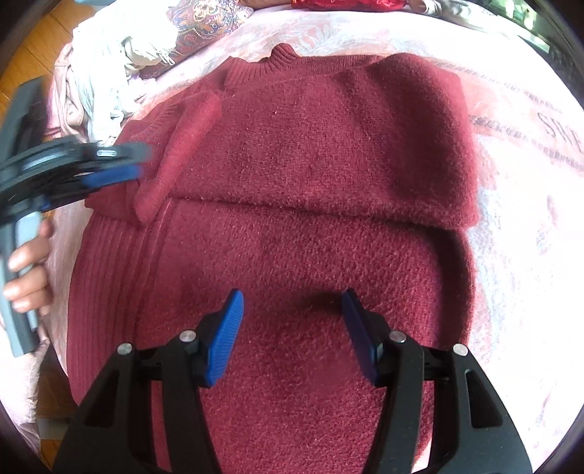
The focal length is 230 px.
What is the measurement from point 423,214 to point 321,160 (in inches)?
3.11

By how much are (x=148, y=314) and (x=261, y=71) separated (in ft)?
0.96

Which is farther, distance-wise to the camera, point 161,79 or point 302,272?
point 161,79

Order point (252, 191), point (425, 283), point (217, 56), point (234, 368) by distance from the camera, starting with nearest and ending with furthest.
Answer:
point (425, 283) → point (234, 368) → point (252, 191) → point (217, 56)

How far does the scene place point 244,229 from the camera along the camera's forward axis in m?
0.15

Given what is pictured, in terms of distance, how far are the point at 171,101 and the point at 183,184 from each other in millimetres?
212

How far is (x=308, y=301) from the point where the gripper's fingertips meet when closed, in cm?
0.9

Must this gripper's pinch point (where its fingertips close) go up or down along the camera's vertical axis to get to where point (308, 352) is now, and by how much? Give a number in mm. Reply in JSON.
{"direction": "down", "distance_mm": 27}

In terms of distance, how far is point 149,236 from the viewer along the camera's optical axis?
184 mm

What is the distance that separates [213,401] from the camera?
120mm

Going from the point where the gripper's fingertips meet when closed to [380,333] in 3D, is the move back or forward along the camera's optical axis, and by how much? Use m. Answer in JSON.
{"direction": "back", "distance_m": 0.052}

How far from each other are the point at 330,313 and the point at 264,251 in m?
0.06

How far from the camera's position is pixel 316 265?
0.424ft

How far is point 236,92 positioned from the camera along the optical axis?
21.5 cm

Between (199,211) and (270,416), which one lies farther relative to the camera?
(199,211)

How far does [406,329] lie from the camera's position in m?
0.10

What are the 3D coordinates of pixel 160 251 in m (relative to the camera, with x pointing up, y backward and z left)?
(-0.011, -0.175, 0.119)

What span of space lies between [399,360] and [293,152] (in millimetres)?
148

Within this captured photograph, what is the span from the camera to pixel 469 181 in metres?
0.10

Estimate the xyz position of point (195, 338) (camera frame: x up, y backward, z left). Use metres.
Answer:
(-0.038, -0.073, 0.037)

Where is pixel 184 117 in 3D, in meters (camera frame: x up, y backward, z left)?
(0.131, -0.194, 0.117)

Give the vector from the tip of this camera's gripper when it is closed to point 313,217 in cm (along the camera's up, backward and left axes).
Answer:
(5.0, -1.1, -1.2)

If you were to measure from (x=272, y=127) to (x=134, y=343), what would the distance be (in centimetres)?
23.2

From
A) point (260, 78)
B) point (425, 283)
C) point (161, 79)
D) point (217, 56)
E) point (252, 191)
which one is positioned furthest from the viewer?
point (161, 79)

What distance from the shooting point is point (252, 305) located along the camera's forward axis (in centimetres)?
13.5

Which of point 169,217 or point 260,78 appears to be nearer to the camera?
point 169,217

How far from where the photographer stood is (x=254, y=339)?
0.419ft
